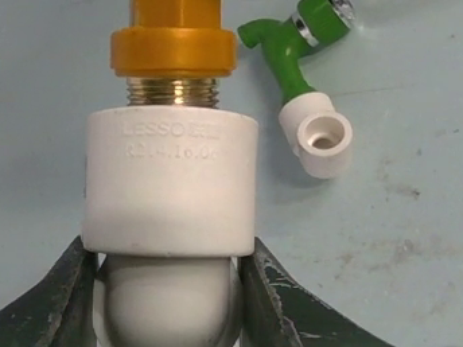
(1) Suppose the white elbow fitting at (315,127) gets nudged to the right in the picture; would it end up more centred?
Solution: No
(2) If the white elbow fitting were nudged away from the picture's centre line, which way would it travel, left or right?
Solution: Right
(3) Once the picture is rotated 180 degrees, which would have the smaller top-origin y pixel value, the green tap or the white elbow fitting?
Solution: The white elbow fitting
